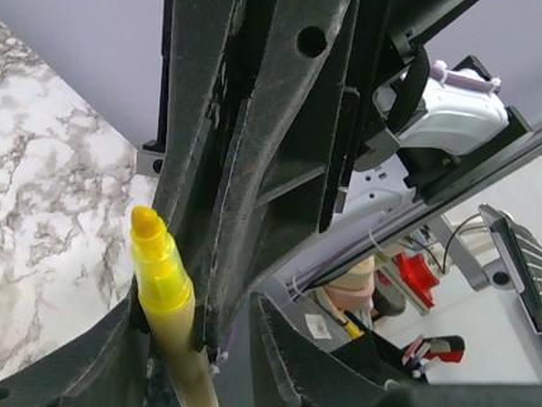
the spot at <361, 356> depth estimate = 83.3 cm
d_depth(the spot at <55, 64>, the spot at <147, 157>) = 55.5 cm
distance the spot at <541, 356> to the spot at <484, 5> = 230.3 cm
